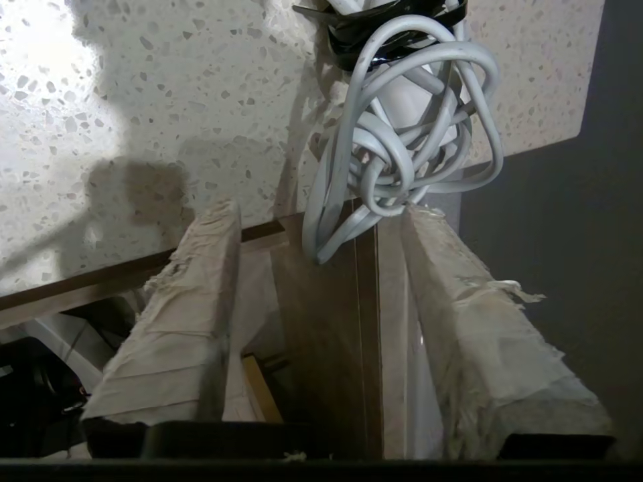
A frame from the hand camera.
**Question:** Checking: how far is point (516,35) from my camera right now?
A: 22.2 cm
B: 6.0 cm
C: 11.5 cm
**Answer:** A: 22.2 cm

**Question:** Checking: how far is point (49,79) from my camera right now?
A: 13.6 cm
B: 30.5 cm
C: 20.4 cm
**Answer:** A: 13.6 cm

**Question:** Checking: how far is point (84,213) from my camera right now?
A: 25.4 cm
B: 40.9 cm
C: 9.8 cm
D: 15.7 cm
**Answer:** D: 15.7 cm

